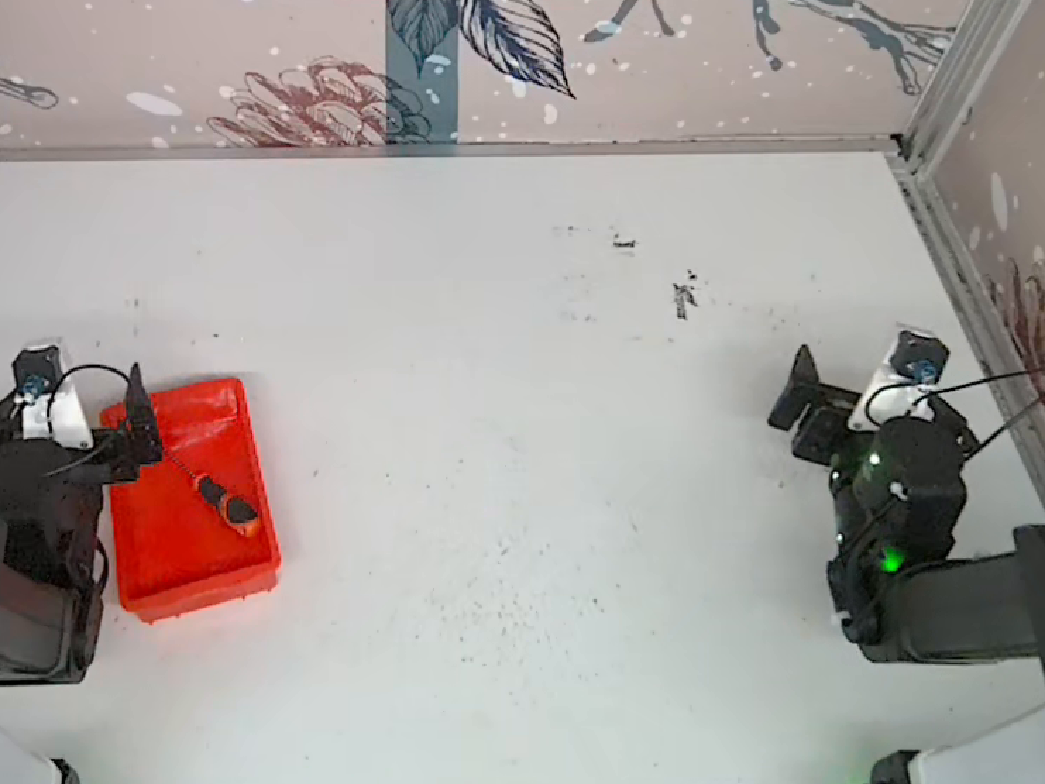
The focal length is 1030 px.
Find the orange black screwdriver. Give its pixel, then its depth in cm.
(239, 513), 90.5 cm
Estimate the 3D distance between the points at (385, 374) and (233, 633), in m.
0.287
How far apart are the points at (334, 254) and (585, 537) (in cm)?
40.3
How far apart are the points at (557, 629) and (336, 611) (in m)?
0.190
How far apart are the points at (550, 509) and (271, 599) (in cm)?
26.5
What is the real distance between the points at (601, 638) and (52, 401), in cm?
49.6
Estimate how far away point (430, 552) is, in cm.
91.9
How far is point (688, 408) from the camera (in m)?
1.048
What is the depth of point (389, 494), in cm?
95.1
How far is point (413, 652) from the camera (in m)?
0.866
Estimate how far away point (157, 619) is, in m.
0.877
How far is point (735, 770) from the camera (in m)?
0.801
